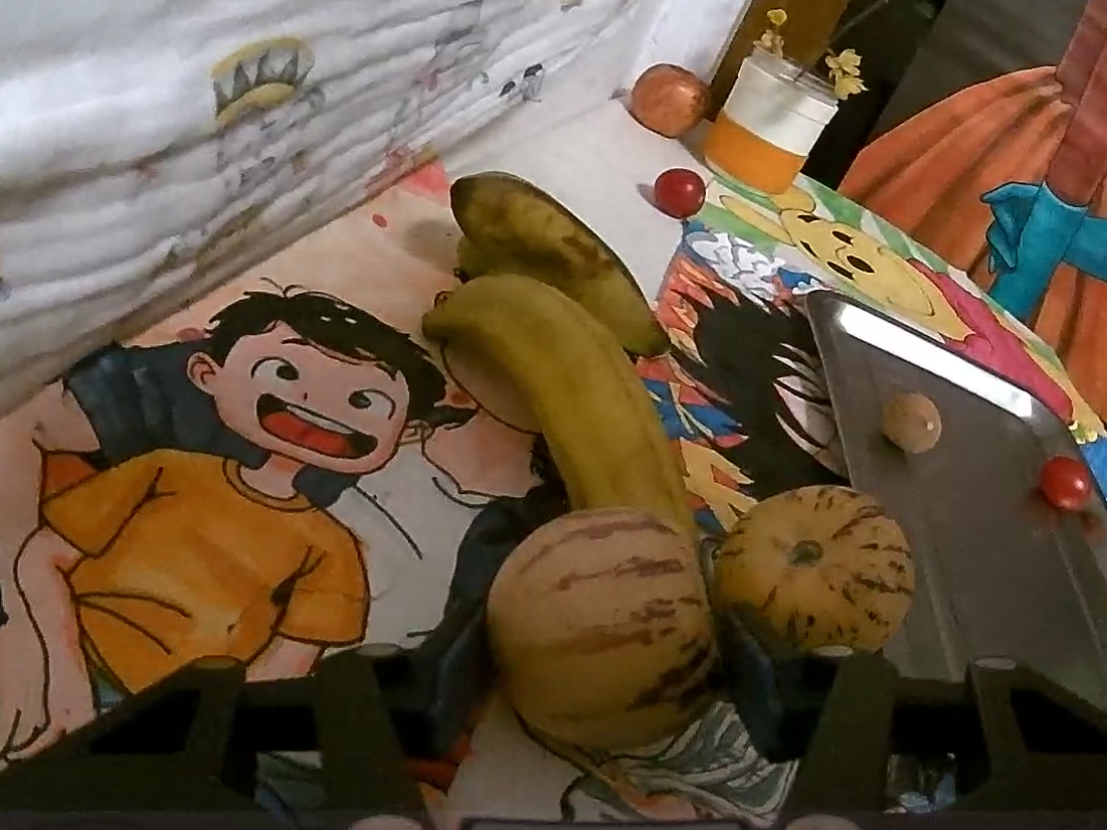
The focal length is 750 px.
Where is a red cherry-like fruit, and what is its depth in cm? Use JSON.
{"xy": [1065, 485], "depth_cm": 35.5}
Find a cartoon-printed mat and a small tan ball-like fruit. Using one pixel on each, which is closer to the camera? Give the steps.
Cartoon-printed mat: at (194, 575), depth ≈ 14.7 cm
Small tan ball-like fruit: at (913, 423), depth ≈ 32.7 cm
Depths: 14.7 < 32.7
Answer: cartoon-printed mat
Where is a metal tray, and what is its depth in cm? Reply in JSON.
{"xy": [988, 545], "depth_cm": 30.8}
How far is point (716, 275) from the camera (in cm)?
40.4
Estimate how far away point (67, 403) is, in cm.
15.6
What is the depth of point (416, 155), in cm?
27.5
